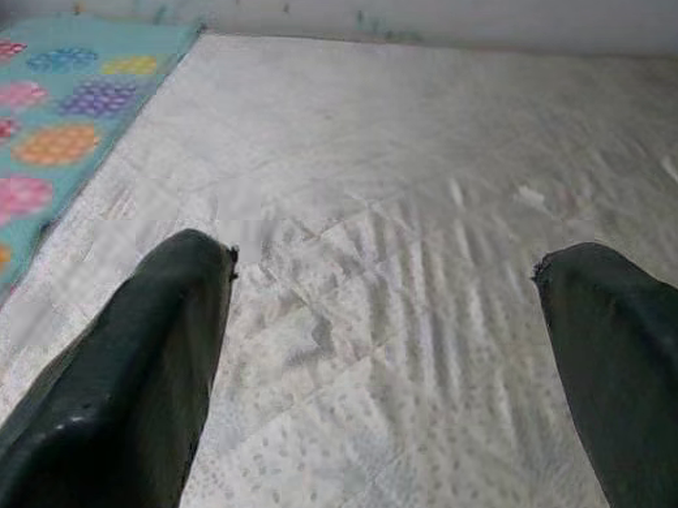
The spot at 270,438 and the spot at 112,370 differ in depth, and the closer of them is the spot at 112,370.
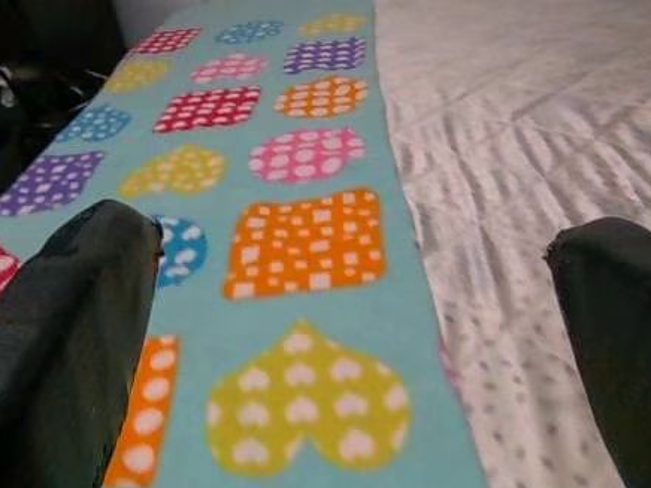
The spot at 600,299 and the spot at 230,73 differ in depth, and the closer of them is the spot at 600,299.
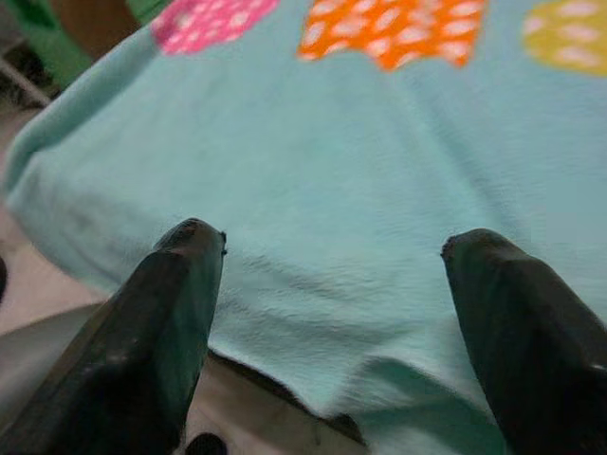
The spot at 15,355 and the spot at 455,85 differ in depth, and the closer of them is the spot at 455,85.
